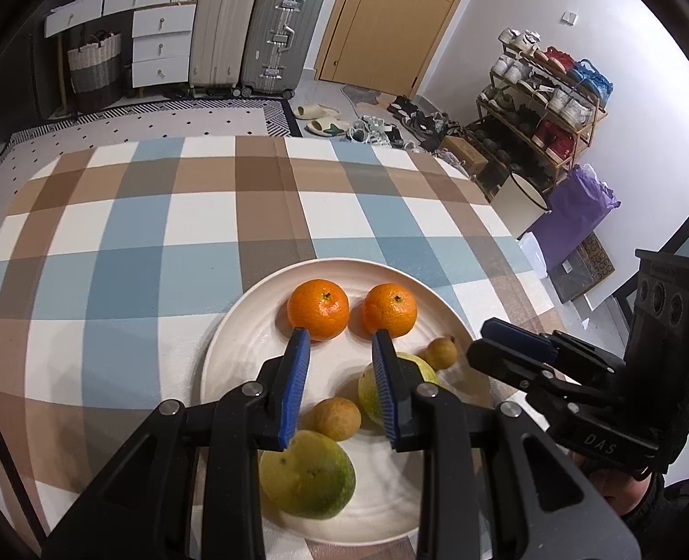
[request] Is point (295, 324) more than 37 centimetres from where the picture was taken? Return JSON.
[reply] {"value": false}
[request] the depth at point (460, 119), in cm? Return JSON.
[reply] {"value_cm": 177.0}
[request] Give the 3D distance separating point (358, 50) and the white plate at (241, 325). Report lengths in cm. Return JSON.
[reply] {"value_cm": 228.4}
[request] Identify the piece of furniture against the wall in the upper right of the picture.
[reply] It is a shoe rack holding several pairs of shoes.
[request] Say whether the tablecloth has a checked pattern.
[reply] Yes, the tablecloth has a checked pattern.
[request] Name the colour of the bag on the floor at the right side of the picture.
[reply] Purple
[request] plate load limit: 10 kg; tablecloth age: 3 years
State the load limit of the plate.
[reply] 10 kg
[request] In terms of distance from the camera, does the green-yellow citrus fruit at (311, 479) exceed the white plate at (241, 325)? Return JSON.
[reply] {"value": false}
